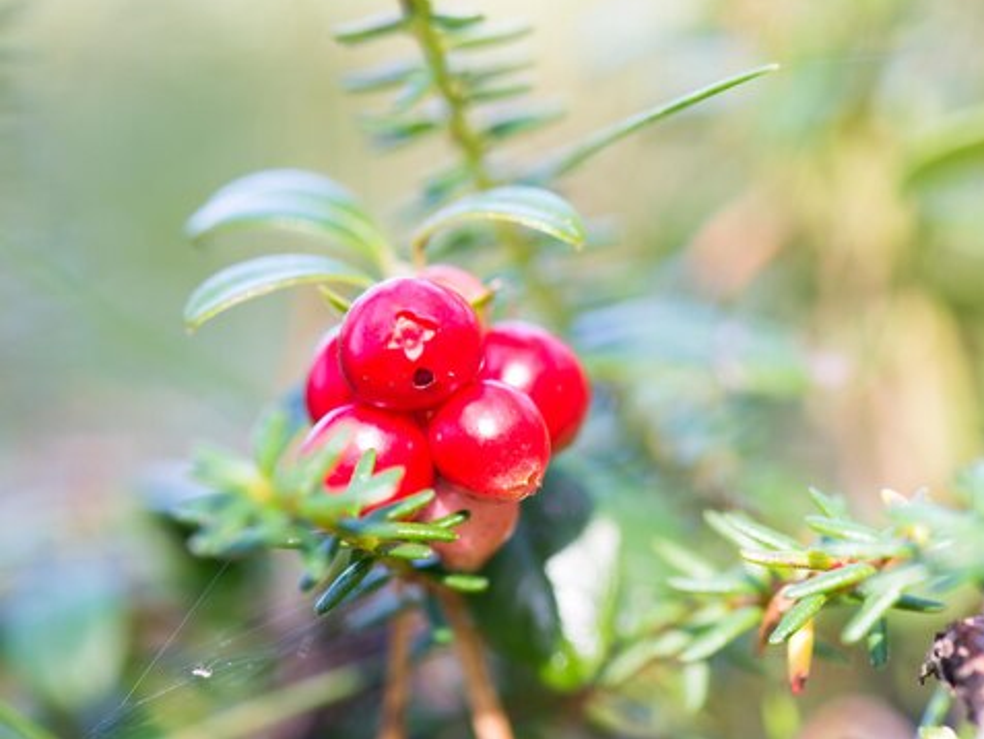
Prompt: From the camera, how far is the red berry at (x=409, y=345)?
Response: 112 millimeters.

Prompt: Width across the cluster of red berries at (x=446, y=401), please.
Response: 13 millimeters.

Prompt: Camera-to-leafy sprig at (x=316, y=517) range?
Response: 104 millimeters.

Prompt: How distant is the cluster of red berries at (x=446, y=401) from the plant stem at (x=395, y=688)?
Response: 30 millimeters.

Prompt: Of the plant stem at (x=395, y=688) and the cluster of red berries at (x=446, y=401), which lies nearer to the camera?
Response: The cluster of red berries.

